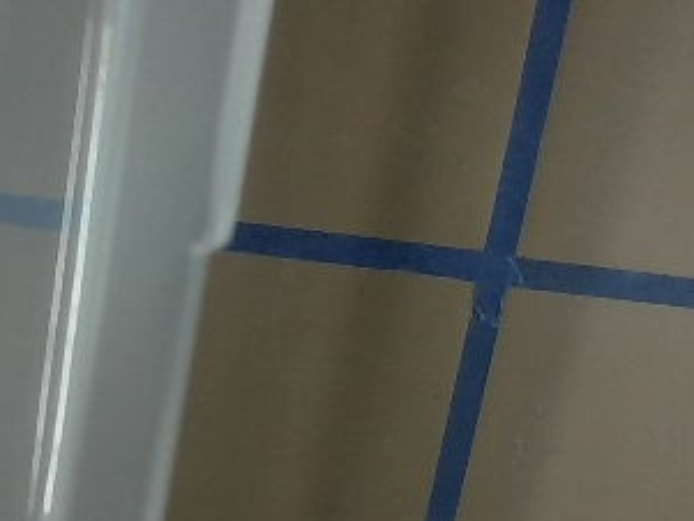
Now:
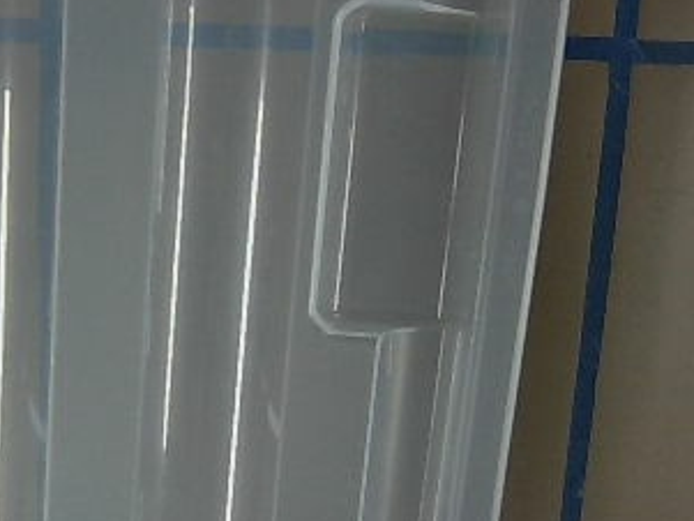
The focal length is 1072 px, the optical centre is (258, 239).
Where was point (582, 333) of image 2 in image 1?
out of view
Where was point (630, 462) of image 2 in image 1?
out of view
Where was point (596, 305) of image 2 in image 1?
out of view
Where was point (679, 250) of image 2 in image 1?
out of view
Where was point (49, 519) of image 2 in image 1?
out of view
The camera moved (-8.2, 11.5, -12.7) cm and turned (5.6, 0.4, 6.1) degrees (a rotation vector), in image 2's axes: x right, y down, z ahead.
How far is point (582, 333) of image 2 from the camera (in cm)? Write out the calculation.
Same point in image 1: out of view, so can't triangulate
Depth by eye ≈ 48.6 cm
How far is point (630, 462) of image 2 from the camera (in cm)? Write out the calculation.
Same point in image 1: out of view, so can't triangulate
Depth by eye ≈ 50.1 cm
